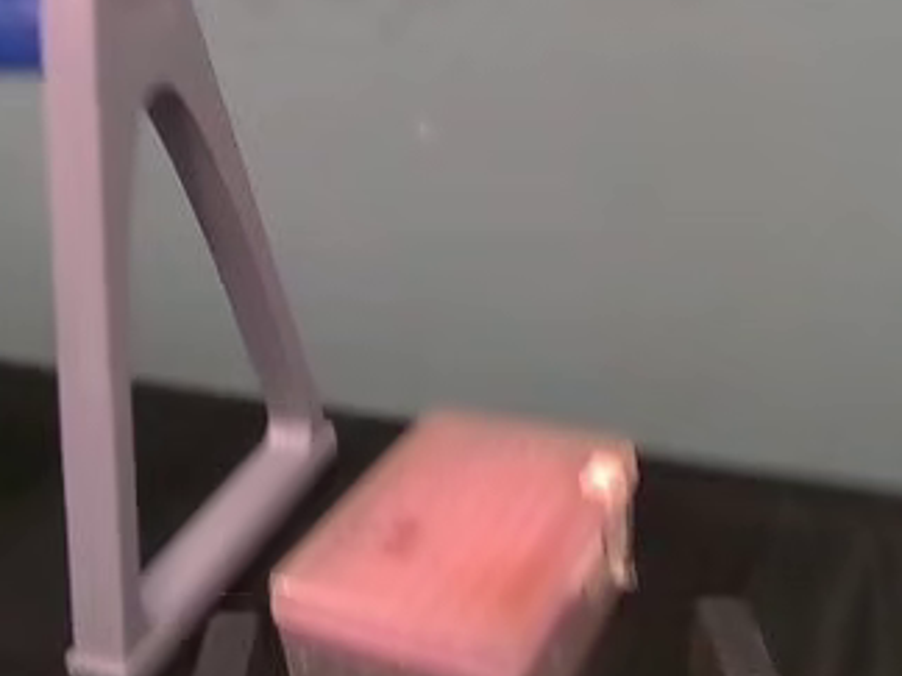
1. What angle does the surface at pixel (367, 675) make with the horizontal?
88 deg
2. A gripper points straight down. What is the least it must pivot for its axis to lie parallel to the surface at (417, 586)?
86 deg
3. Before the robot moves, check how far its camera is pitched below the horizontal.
26 deg
